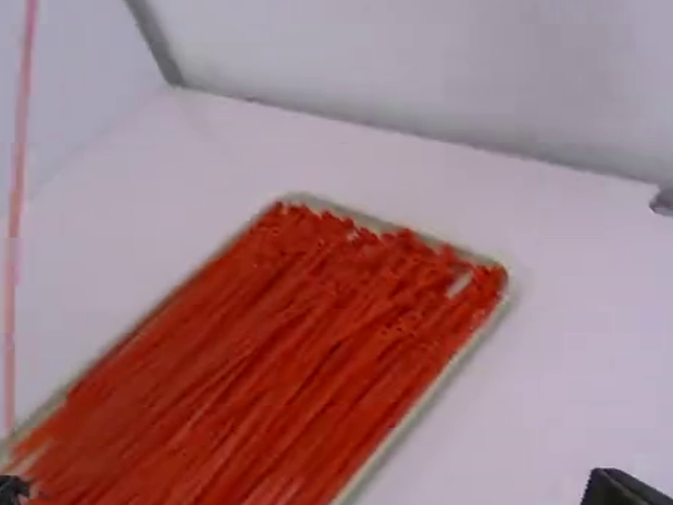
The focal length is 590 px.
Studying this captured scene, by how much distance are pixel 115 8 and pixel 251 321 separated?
589mm

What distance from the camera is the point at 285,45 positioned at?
0.699 m

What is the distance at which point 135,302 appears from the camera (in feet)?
1.773

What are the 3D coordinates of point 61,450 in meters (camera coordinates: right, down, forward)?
(-0.212, 0.153, 0.427)

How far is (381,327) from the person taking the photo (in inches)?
16.41

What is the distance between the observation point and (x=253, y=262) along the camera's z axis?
514 mm

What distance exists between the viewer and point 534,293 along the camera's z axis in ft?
1.404

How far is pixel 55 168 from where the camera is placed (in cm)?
81.2

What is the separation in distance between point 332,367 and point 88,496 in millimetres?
194

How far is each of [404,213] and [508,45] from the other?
0.163 meters

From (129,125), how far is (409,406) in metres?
0.656

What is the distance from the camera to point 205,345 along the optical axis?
45.7 centimetres

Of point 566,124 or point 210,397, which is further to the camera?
point 566,124

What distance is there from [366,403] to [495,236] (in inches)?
7.30

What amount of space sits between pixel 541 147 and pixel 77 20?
624mm

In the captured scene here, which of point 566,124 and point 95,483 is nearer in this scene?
point 95,483

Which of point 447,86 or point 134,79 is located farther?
point 134,79

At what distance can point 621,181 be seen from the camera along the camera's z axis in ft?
1.604

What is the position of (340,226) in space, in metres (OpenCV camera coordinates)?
(0.003, -0.022, 0.524)

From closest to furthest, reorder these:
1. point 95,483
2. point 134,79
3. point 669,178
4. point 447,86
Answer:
point 95,483 → point 669,178 → point 447,86 → point 134,79

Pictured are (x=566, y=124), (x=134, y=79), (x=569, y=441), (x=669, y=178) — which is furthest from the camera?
(x=134, y=79)

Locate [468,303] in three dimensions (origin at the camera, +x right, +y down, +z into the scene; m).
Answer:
(0.094, 0.037, 0.422)

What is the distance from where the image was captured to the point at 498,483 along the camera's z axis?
1.091ft
